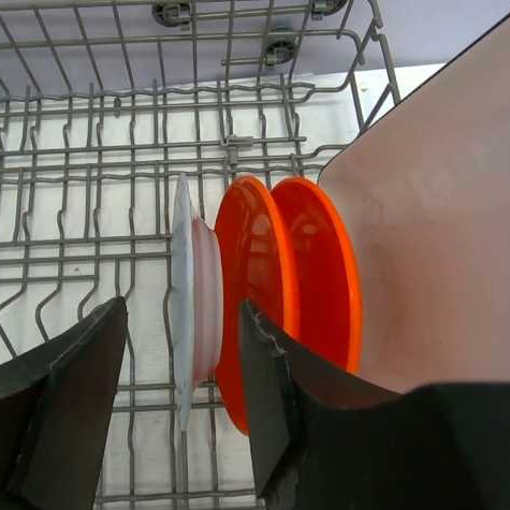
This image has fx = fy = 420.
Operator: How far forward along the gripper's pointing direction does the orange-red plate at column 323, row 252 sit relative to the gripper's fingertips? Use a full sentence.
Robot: The along-axis distance from the fingertips to the orange-red plate at column 323, row 252 works out to 0.048 m.
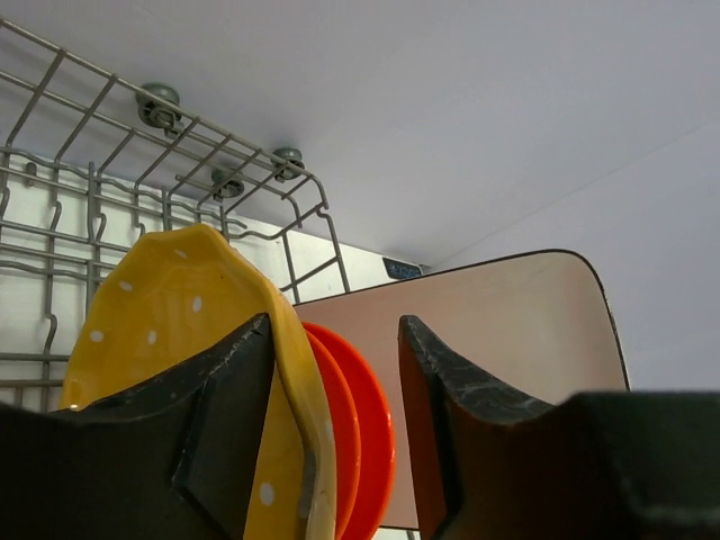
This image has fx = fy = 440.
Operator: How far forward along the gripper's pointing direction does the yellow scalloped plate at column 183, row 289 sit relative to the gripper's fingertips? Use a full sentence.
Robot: The along-axis distance from the fingertips to the yellow scalloped plate at column 183, row 289 works out to 0.029 m.
